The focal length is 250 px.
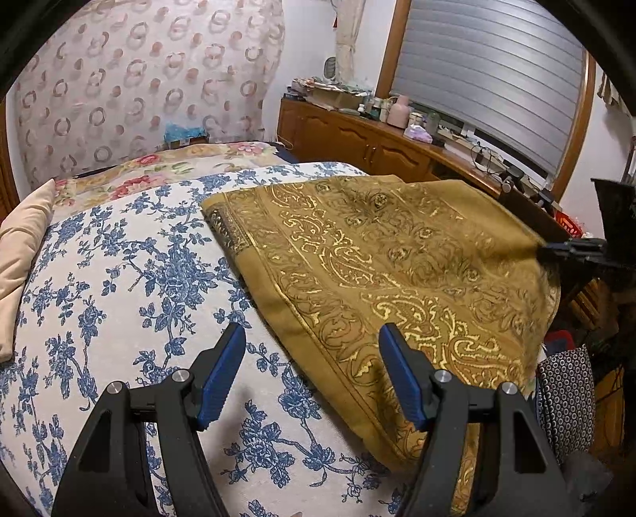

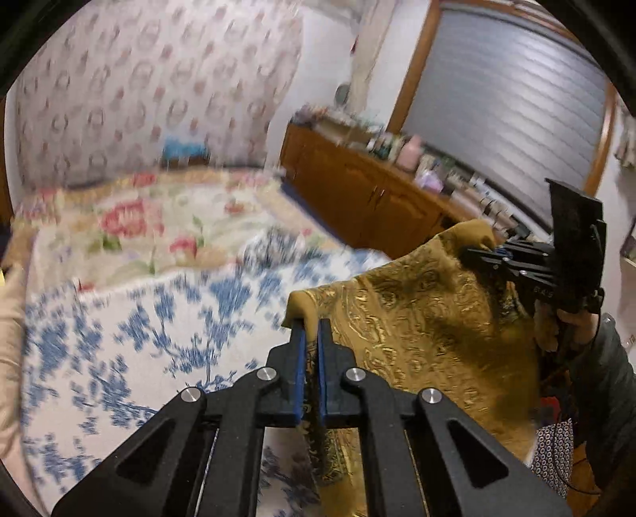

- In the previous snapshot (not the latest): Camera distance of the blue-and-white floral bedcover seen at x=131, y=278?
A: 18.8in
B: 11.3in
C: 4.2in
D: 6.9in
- D
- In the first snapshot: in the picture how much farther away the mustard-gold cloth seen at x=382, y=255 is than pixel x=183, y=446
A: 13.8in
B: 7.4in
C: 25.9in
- B
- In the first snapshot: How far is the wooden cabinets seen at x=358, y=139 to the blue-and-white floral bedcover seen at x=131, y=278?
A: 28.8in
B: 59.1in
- B
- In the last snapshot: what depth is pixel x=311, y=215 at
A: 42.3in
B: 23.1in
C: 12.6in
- A
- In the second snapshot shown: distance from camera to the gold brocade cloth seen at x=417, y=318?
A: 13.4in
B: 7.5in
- B
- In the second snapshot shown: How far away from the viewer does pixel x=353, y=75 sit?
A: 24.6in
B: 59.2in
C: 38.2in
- B
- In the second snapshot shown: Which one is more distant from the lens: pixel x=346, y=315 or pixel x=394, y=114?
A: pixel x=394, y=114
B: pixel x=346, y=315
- A
